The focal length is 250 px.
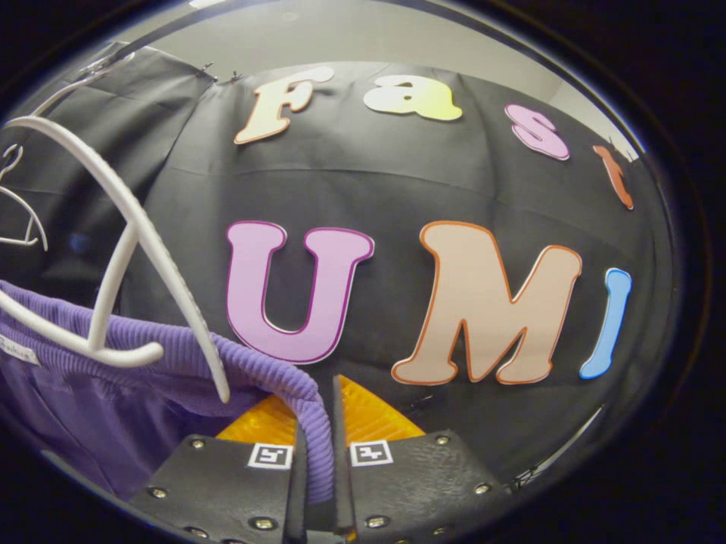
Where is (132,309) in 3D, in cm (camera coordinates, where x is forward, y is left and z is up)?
(41.4, 60.4, -11.2)

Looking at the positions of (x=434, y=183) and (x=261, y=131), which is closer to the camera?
(x=434, y=183)

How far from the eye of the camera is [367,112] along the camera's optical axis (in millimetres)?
447

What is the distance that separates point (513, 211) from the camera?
1.209 ft

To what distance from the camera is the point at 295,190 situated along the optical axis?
42.0cm

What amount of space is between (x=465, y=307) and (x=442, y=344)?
0.243ft

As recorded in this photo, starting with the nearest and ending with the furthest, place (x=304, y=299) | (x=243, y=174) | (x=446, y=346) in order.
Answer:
(x=446, y=346) < (x=304, y=299) < (x=243, y=174)

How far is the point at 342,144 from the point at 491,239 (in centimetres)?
34.6

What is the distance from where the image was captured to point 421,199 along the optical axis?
0.384m

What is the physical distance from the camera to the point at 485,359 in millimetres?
347

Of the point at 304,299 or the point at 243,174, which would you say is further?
the point at 243,174

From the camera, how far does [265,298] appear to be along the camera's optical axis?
407 mm

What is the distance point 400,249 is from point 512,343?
0.884 ft

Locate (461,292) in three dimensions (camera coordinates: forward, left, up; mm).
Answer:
(346, -152, -33)

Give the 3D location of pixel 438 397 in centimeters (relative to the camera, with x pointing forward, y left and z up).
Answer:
(35.9, -14.4, -24.6)

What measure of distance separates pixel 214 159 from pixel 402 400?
2.428 ft

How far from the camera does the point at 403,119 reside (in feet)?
1.426

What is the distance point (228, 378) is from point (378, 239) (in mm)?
328

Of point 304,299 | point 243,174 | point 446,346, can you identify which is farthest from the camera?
point 243,174

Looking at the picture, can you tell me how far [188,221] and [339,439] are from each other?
57.9 centimetres

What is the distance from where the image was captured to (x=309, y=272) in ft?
1.313

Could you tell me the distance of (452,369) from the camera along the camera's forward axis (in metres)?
0.353
